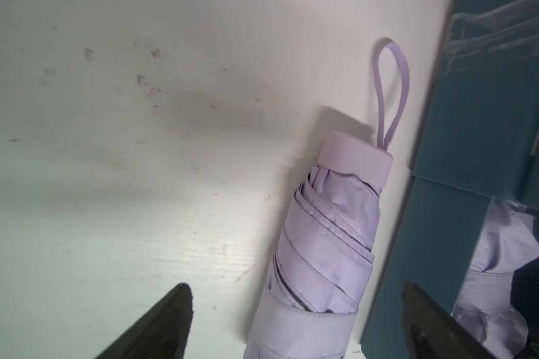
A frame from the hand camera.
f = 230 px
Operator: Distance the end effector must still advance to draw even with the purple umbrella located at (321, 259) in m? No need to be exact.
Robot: 0.04 meters
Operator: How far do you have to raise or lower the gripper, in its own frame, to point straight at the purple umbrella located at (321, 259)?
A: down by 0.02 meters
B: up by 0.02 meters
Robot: A
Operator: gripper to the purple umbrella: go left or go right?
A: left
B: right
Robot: B
